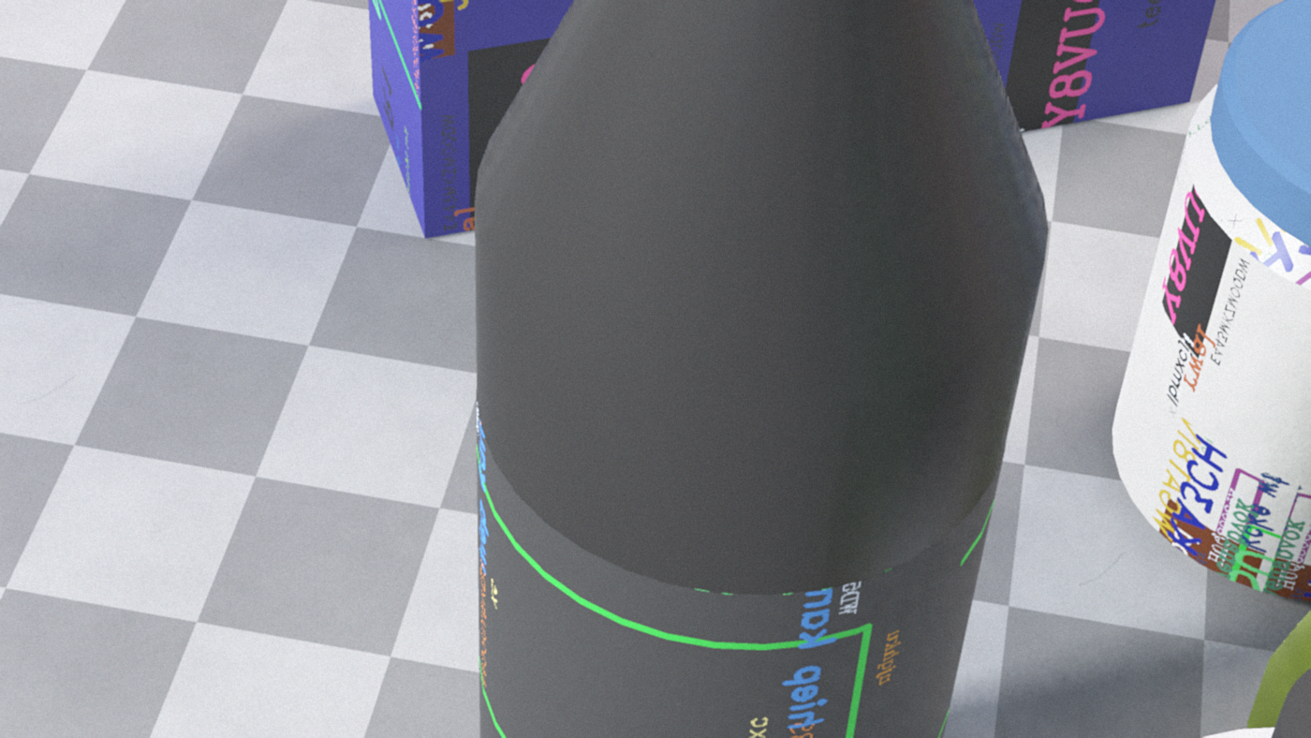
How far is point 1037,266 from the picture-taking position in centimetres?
32.0

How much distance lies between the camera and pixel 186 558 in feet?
1.71

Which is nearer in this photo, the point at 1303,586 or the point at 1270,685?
the point at 1270,685

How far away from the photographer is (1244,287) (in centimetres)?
47.5

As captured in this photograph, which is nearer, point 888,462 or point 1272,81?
point 888,462

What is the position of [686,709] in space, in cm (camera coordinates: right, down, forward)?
(0.4, 4.8, 34.8)

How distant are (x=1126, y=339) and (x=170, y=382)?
22.0 cm

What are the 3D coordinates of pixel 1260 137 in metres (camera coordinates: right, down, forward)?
(0.113, -0.043, 0.463)

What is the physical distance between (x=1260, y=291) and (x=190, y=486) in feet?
0.75

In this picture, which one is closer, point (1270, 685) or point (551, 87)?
point (551, 87)

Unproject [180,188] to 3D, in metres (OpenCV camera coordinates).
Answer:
(-0.115, -0.044, 0.601)

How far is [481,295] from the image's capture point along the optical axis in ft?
1.08

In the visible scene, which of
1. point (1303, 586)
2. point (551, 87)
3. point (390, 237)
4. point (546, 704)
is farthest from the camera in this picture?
point (390, 237)

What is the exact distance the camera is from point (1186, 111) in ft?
2.10

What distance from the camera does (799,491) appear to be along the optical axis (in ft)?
1.03

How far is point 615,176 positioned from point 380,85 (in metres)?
0.32

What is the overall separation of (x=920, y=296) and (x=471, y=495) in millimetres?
248

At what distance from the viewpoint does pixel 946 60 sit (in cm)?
29.6

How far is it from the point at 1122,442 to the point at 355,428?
168 mm

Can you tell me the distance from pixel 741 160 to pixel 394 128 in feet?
1.06

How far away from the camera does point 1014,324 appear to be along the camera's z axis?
1.039 feet

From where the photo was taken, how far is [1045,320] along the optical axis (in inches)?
22.94

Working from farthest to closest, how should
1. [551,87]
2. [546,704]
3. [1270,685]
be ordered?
[1270,685]
[546,704]
[551,87]
